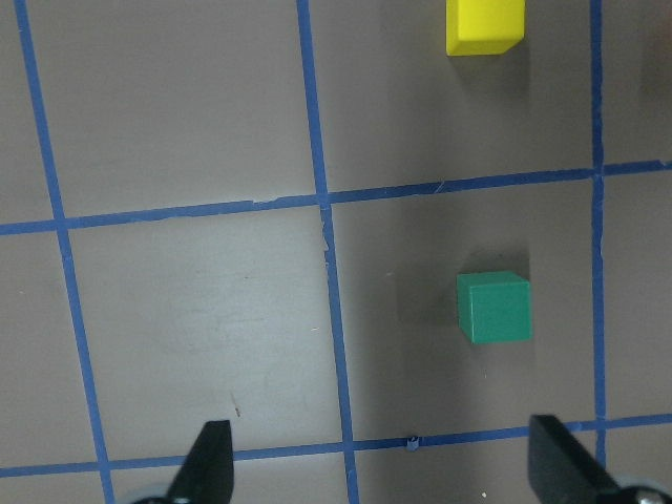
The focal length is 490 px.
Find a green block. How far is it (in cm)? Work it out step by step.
Position in the image: (494, 299)
Opposite edges: (492, 272), (496, 342)
Span in the image = √((496 - 492)² + (342 - 272)²) = 70 px
True span ≈ 5.9 cm
Distance = focal length × true span / span in the image = 490 × 5.9 / 70 = 41.3 cm
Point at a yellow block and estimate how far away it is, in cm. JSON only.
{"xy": [481, 26], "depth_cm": 36.3}
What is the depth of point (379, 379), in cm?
45.8
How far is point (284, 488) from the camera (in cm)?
47.7
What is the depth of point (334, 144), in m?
0.426
